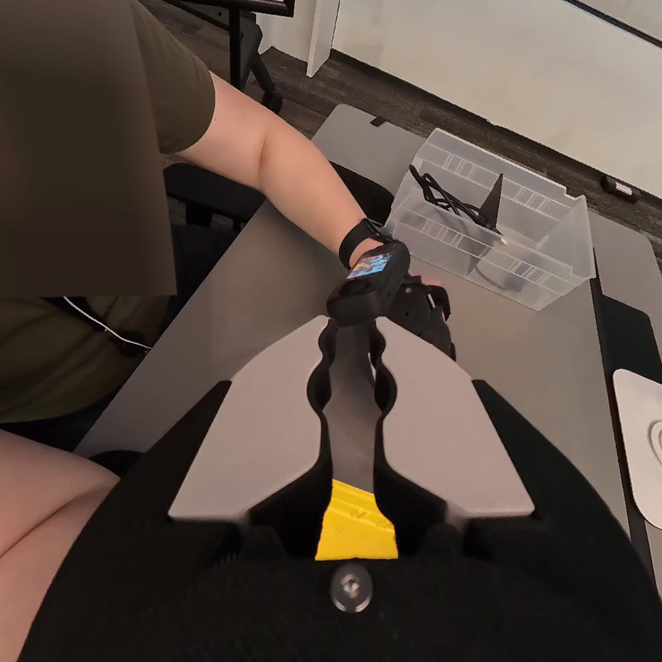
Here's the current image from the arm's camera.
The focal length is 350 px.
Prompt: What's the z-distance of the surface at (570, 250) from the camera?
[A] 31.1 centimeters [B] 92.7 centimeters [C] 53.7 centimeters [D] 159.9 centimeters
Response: C

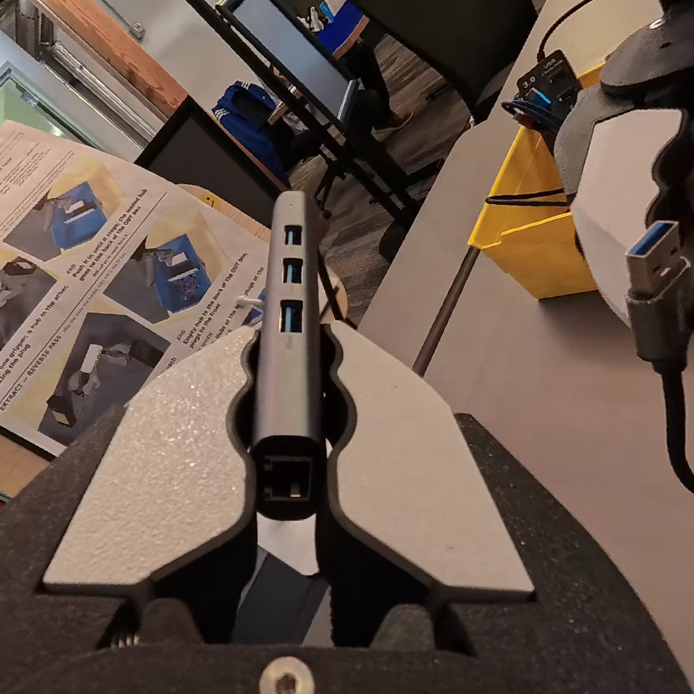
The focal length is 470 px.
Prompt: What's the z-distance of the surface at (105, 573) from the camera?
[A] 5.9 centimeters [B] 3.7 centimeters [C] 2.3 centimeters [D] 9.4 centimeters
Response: A

